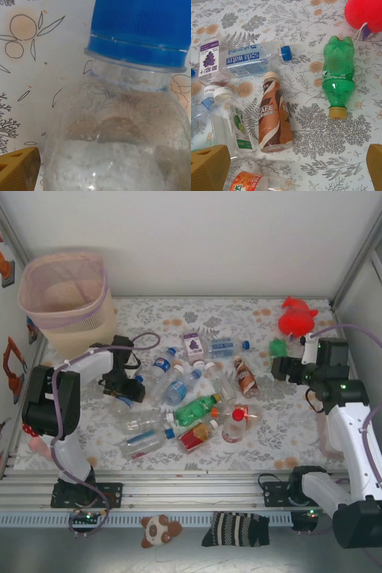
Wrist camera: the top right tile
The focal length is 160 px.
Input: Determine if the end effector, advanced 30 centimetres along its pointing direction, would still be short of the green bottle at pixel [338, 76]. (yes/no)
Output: No
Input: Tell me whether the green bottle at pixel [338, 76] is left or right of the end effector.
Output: Right
